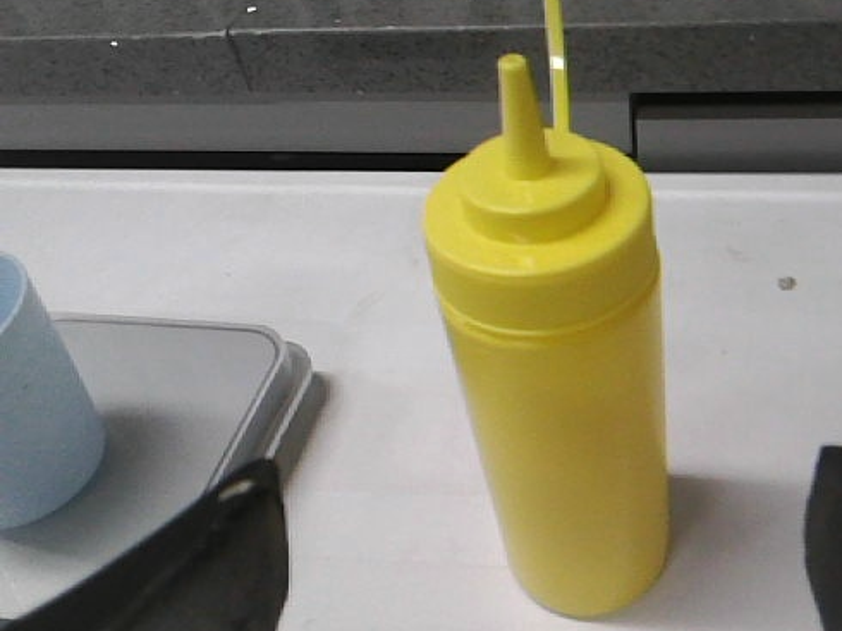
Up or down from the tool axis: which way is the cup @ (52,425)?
down
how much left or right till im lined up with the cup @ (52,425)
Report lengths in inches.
left by 6.8
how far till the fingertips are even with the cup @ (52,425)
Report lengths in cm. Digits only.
15.9
